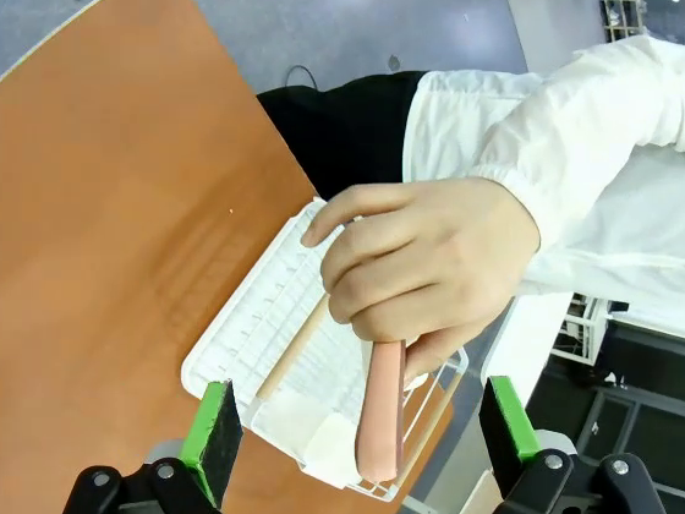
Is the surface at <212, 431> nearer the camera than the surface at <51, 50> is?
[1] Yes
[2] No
1
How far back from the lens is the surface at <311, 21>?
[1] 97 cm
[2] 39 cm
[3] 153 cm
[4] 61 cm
3
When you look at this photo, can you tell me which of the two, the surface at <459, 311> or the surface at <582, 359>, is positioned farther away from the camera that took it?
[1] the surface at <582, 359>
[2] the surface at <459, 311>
1
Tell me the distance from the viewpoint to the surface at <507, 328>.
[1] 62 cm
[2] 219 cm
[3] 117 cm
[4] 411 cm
3
